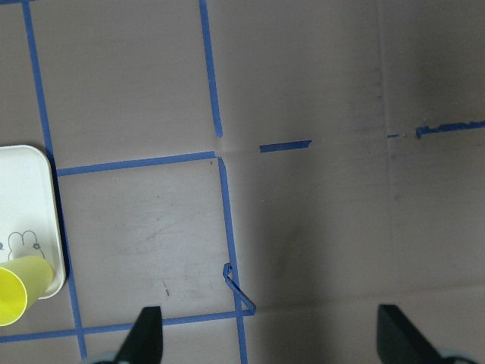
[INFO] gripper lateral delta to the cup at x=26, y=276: left: 289 millimetres
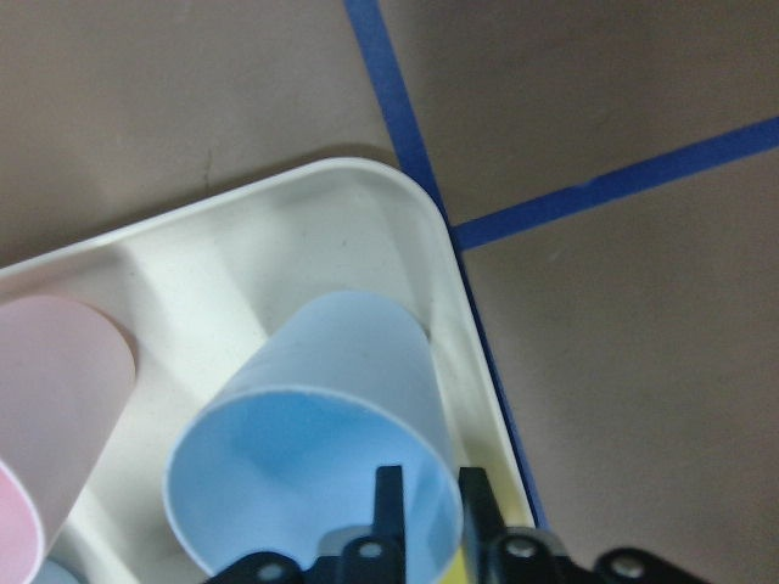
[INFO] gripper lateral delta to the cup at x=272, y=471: left: 50 millimetres
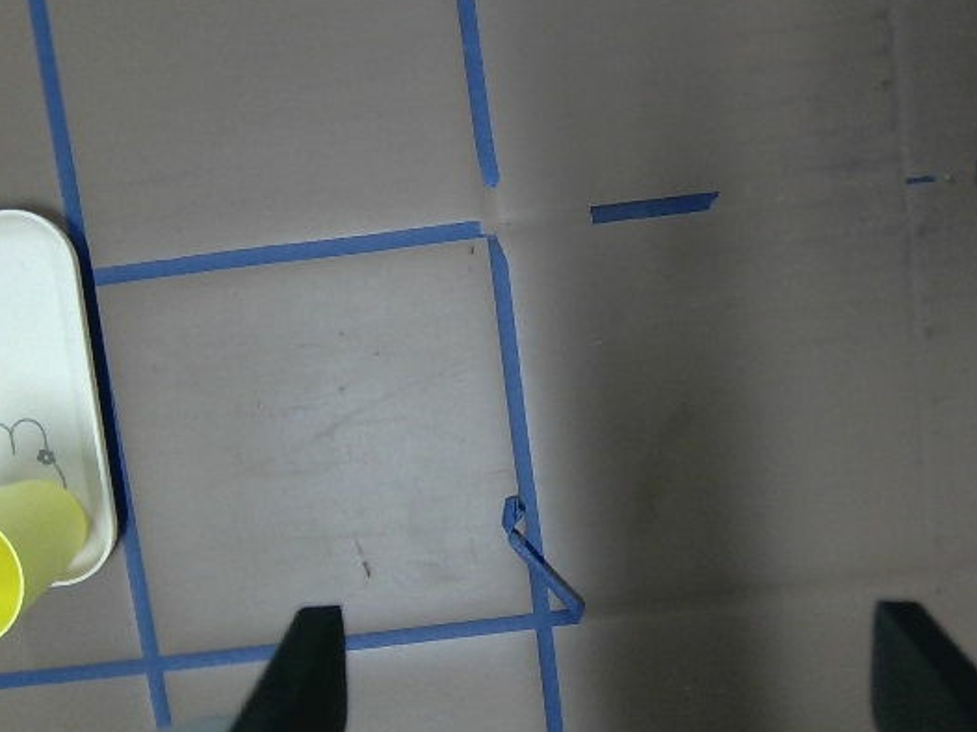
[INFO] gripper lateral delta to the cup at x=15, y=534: left: 285 millimetres
